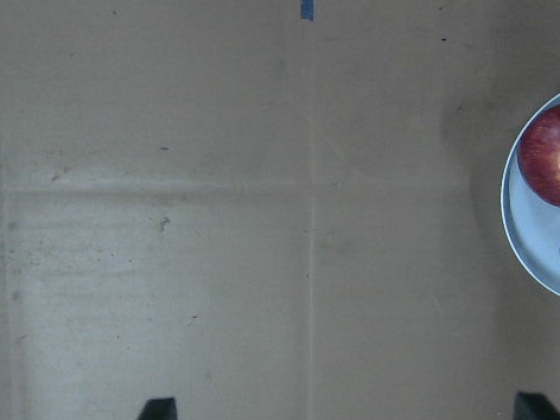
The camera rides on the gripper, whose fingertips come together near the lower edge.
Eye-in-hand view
| the plate seen at (529, 236) side relative to gripper (left/right) | right |
| forward distance from fingertips along the gripper's axis to the plate seen at (529, 236) | 29 centimetres |
